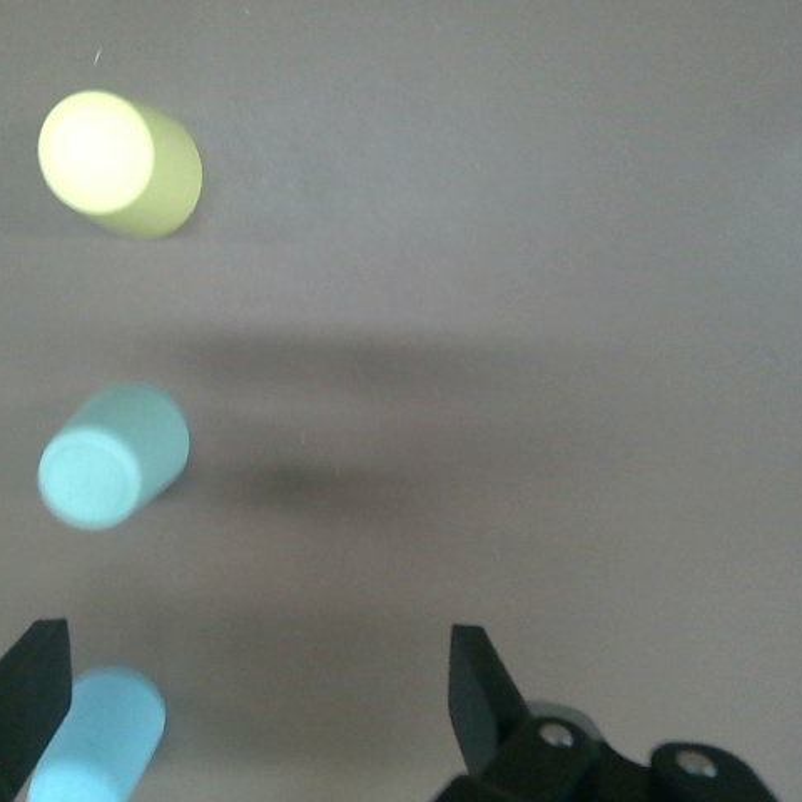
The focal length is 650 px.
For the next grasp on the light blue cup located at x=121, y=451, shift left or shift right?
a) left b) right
a)
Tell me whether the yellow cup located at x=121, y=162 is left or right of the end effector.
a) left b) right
a)
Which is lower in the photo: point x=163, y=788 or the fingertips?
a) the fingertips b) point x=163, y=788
b)
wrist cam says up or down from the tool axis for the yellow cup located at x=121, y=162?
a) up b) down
a)
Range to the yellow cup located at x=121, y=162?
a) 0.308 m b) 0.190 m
a)
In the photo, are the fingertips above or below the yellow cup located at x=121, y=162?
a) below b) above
a)
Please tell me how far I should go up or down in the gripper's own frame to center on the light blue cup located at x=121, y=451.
Up: 0.014 m.
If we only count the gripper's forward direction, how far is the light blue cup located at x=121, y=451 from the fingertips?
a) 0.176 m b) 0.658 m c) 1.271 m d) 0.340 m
a)
